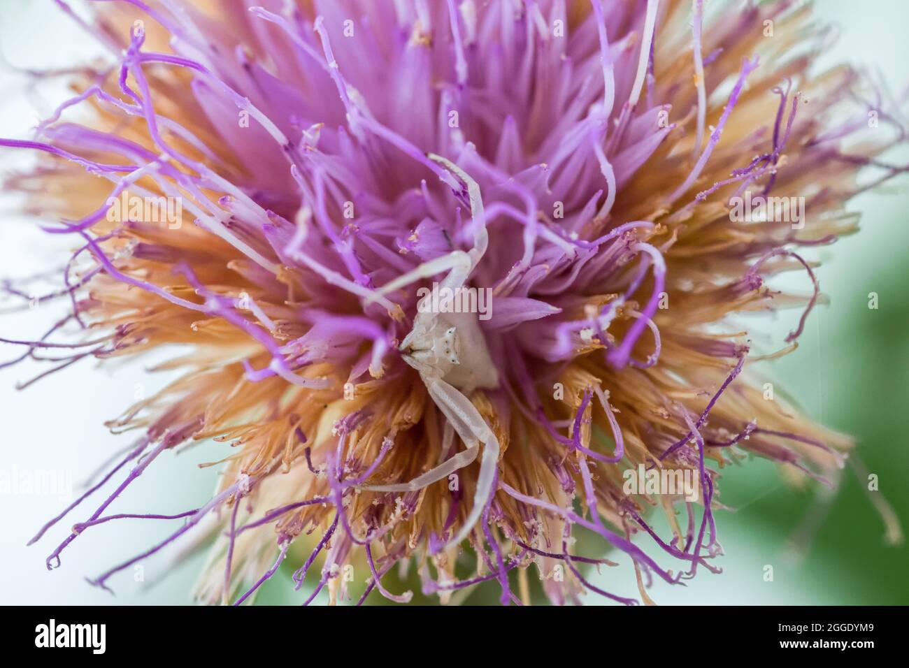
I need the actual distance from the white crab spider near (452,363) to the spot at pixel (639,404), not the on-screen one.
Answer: 11 mm
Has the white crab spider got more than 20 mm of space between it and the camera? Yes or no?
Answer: Yes
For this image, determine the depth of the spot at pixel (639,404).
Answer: 46 mm
